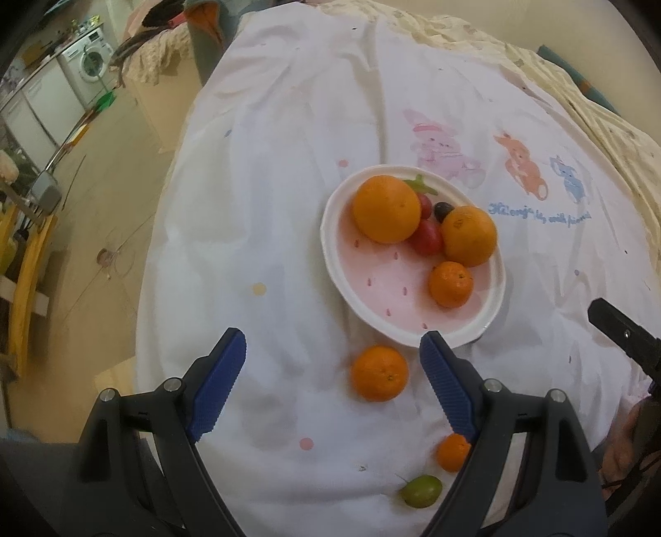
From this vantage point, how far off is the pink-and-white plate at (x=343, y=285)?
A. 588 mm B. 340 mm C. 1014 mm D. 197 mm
D
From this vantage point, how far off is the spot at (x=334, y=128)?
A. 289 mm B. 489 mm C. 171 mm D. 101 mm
A
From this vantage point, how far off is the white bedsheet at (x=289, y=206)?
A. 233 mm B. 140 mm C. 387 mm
A
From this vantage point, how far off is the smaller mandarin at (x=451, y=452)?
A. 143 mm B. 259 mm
A
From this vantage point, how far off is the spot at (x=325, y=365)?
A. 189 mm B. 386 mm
A
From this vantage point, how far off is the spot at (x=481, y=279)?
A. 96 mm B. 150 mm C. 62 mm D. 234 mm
D
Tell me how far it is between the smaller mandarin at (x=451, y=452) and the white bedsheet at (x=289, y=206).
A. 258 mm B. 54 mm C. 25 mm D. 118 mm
A
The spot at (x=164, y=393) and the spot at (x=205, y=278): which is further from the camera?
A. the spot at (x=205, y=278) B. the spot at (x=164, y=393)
A
